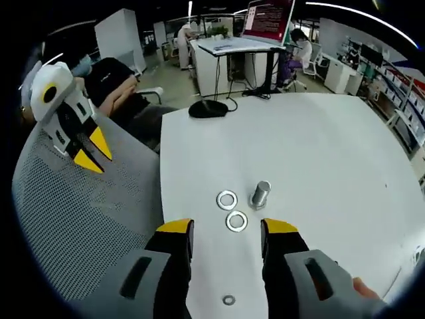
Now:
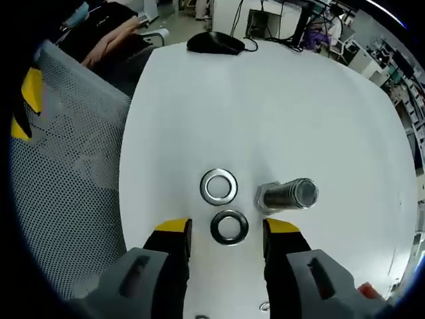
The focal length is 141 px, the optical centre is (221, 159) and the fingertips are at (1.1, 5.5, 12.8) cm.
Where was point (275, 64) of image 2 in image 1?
[251, 116]
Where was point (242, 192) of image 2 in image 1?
[240, 200]
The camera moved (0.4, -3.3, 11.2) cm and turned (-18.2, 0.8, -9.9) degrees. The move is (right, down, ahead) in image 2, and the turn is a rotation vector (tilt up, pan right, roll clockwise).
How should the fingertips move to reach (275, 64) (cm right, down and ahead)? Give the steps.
In image 1: (251, 116)
Lens distortion: too large to triangulate
Estimated depth ≈ 20.6 cm
Right of the camera ≈ 10.3 cm
Down from the camera ≈ -18.1 cm
Offset = (right, down, depth) - fingertips = (10.3, -18.1, 20.6) - (1.1, 5.5, 12.8) = (9.2, -23.6, 7.8) cm
If I closed now, would that point be between the fingertips? no
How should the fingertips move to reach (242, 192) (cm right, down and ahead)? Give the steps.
In image 1: (240, 200)
Lens distortion: small
Without the rotation = (240, 200) rotated by (18.2, -0.8, 9.9) degrees = (234, 157)
Parallax in y = 157 - 192 = -35 px
Pixels from centre = 157 - 159 = -2 px
Depth = (focal length × move down - pixels from centre × move ahead) / parallax = (141 × (-3.3) - (-2) × 11.2) / (-35) = (-465.3 - (-22.4)) / (-35) = -442.9 / (-35) = 12.7 cm
Right of the camera = (x - centre x) × depth / focal length = (242 - 221) × 12.7 / 141 = 1.9 cm
Down from the camera = (y - centre y) × depth / focal length = (192 - 159) × 12.7 / 141 = 3.0 cm
Offset = (right, down, depth) - fingertips = (1.9, 3.0, 12.7) - (1.1, 5.5, 12.8) = (0.8, -2.5, -0.1) cm
If I closed now, would that point be between the fingertips? no
